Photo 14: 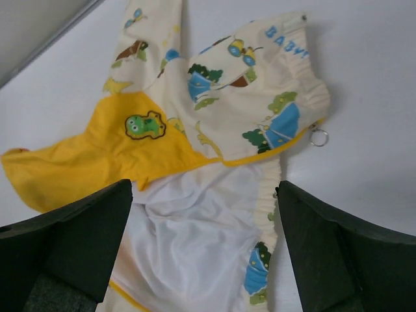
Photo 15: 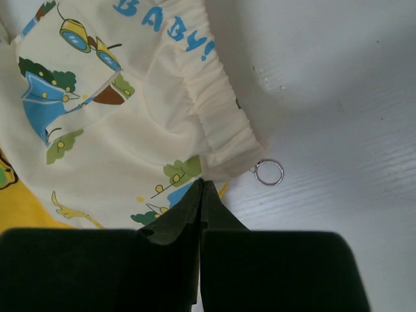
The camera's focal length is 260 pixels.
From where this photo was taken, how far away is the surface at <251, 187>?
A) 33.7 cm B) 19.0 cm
B) 19.0 cm
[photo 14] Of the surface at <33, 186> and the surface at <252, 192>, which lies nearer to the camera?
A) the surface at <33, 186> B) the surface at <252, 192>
B) the surface at <252, 192>
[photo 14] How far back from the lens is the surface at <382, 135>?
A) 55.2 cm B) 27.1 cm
B) 27.1 cm
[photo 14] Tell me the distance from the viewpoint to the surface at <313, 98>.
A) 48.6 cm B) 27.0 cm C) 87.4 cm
B) 27.0 cm
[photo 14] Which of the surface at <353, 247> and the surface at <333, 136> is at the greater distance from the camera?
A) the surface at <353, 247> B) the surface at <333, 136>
B) the surface at <333, 136>
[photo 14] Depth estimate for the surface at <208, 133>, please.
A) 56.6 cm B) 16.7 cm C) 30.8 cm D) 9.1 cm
C) 30.8 cm
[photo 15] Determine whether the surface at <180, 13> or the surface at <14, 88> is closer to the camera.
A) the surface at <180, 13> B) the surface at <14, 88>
A) the surface at <180, 13>
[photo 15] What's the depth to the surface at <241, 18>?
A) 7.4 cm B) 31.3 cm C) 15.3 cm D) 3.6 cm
C) 15.3 cm
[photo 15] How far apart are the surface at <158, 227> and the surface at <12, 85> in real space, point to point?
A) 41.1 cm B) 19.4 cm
B) 19.4 cm
